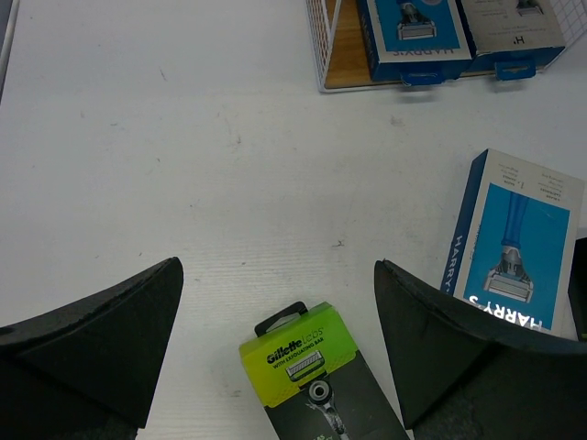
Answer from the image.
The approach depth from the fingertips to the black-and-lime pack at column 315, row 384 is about 0.9 cm.
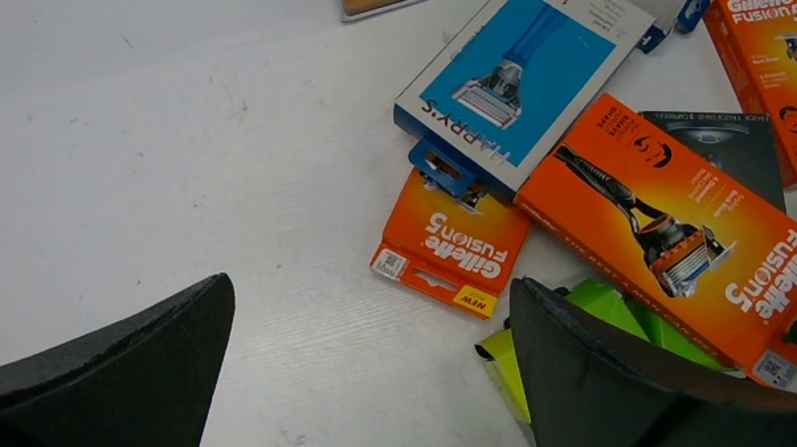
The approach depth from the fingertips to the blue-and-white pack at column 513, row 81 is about 25.0 cm.
